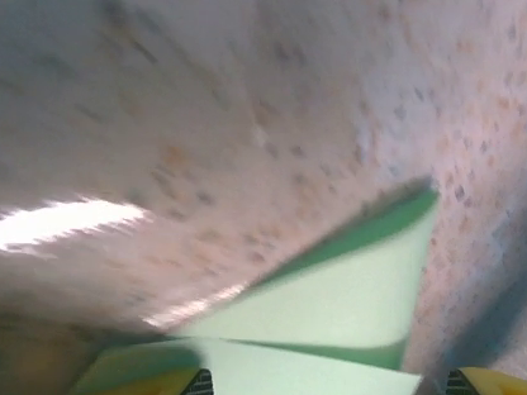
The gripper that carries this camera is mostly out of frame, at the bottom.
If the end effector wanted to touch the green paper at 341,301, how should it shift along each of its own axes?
0.3 cm right; 0.2 cm up; 2.3 cm forward
